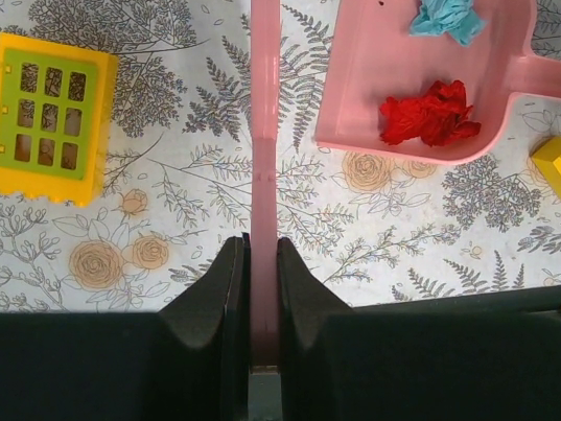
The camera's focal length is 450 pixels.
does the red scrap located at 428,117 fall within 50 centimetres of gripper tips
yes
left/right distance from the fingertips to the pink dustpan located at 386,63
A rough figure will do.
9 centimetres to the right
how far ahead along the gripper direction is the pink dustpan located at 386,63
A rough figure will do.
about 19 centimetres
